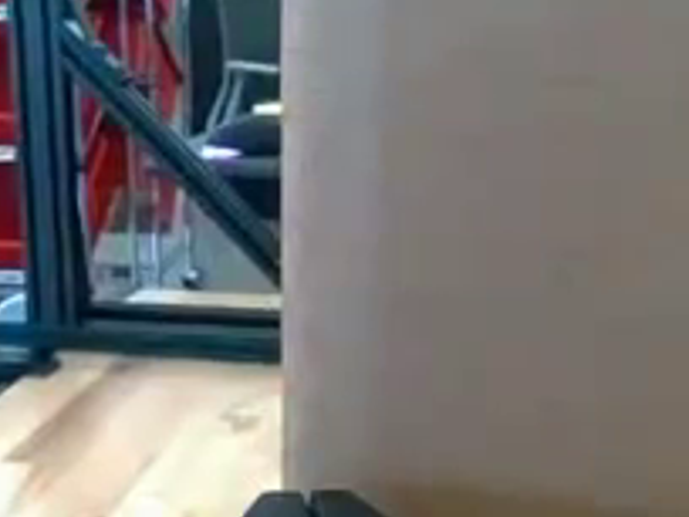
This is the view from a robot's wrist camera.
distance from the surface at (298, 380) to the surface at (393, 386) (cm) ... 1.0
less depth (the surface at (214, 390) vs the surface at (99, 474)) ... surface at (99, 474)
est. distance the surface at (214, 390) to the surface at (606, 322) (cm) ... 65.4
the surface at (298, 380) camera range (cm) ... 11.2
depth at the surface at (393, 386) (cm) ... 10.9
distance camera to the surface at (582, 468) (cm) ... 11.0
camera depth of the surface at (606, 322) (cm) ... 10.8
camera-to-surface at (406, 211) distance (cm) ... 10.6
